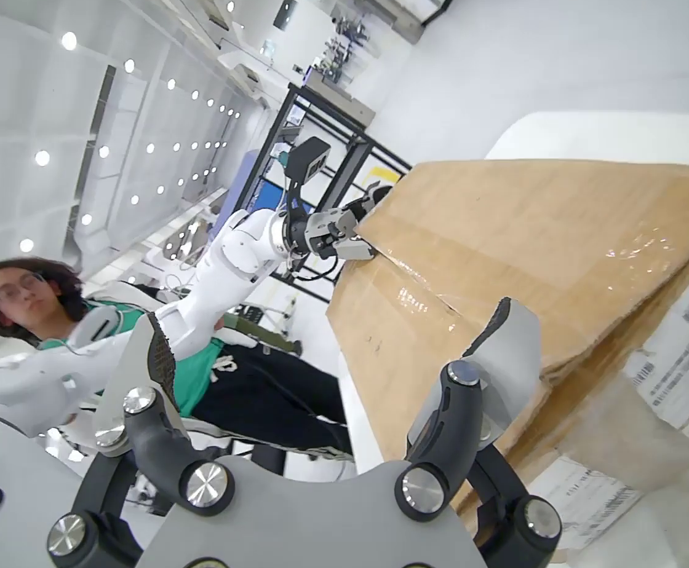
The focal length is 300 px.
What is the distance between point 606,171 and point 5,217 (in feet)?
15.152

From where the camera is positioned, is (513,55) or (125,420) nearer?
(125,420)

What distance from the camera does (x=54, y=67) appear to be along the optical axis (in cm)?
246.4

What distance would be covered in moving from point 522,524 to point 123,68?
4.825 metres

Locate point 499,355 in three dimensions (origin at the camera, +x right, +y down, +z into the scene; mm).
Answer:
(45, 21, 86)

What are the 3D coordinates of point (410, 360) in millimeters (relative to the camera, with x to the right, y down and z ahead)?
(47, 58, 221)

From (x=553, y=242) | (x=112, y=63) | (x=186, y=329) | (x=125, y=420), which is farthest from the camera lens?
(x=112, y=63)

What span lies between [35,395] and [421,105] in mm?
3160

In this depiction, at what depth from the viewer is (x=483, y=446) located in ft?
0.262

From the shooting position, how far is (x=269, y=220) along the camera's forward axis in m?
0.423

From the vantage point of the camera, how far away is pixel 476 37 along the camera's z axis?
7.444ft

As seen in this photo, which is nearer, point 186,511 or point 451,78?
point 186,511

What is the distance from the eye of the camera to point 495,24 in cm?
209.2

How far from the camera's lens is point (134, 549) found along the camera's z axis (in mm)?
60

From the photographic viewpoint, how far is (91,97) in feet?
9.865

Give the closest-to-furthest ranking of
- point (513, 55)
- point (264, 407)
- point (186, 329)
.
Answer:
point (186, 329) < point (264, 407) < point (513, 55)

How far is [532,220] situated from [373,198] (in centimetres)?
25.2

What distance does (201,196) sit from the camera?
17.818 feet

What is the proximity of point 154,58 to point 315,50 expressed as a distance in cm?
227.8

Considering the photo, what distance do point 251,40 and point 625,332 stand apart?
6.066 metres

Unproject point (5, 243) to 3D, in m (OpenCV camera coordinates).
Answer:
(-3.775, -0.451, 2.883)

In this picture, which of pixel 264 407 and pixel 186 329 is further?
pixel 264 407

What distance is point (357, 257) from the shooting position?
1.156 feet
